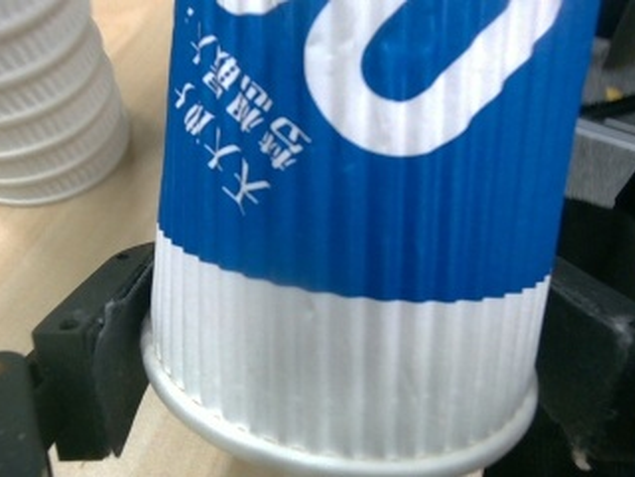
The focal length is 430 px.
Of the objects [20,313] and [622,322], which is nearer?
[622,322]

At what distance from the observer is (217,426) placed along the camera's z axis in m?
0.060

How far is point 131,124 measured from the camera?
0.206 meters

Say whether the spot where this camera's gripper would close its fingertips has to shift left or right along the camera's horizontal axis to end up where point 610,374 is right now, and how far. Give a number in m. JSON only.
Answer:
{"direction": "right", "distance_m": 0.041}

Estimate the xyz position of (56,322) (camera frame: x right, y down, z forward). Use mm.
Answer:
(-41, 13, 64)

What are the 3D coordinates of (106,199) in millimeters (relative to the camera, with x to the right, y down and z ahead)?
(-93, -17, 183)

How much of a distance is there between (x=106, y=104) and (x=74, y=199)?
1.73 inches

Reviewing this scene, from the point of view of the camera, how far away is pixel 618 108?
1140 millimetres

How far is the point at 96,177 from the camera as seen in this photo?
0.184 meters

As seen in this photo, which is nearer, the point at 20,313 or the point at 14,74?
the point at 14,74

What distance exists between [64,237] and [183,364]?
0.140m

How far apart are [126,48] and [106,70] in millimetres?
77

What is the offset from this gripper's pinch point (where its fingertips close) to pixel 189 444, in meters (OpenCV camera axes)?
(-0.045, 0.062, 0.028)

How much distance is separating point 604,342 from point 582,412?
0.52 inches

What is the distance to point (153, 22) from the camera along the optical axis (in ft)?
0.803

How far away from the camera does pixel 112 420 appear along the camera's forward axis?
0.069 meters

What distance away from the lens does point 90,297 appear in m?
0.072

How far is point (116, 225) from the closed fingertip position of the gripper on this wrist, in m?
0.109

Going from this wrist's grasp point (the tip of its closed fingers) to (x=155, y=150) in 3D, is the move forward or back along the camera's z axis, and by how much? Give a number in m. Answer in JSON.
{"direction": "forward", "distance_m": 0.086}

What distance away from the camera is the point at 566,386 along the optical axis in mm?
74

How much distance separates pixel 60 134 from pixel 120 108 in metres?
0.038

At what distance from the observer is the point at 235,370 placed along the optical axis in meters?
0.057

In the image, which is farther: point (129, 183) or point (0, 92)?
point (129, 183)

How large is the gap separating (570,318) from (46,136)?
0.170 metres

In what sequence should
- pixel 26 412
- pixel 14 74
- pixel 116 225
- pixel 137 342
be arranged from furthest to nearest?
pixel 116 225, pixel 14 74, pixel 137 342, pixel 26 412

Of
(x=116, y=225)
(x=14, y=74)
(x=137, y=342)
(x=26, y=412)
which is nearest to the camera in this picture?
(x=26, y=412)

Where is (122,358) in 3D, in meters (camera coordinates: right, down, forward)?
(-0.034, 0.021, 0.072)
